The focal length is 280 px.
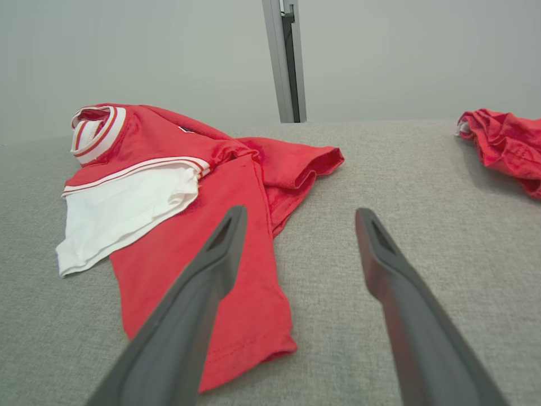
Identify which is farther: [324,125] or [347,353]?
[324,125]

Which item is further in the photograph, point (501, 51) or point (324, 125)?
point (501, 51)

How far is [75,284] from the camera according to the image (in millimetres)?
215

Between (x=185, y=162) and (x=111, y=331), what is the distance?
15.9 cm

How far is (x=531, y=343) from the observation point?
126mm

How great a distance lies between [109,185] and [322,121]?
0.545 metres

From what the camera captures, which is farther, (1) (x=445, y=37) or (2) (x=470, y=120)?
(1) (x=445, y=37)

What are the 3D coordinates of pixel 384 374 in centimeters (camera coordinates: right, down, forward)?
(5.6, 8.6, 13.2)

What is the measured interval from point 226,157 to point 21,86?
0.880 m

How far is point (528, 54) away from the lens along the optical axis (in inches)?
19.85

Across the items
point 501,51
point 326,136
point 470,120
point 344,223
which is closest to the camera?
point 344,223

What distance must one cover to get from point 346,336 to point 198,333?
0.357 feet

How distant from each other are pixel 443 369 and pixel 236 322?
0.122 metres

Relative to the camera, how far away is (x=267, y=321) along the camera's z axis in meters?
0.152

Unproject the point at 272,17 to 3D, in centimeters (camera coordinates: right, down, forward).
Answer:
(0.4, -40.7, 60.1)

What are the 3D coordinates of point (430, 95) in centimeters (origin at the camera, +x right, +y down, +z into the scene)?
(37.6, -25.5, 60.6)

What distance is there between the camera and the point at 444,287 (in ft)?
0.520

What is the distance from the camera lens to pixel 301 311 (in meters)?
0.165

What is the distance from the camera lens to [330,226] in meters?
0.213

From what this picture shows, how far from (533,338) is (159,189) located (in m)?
0.292

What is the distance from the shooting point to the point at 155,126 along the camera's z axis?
351 millimetres

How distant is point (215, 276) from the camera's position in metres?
0.080

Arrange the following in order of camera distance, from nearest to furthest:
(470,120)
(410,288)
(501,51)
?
(410,288) → (470,120) → (501,51)
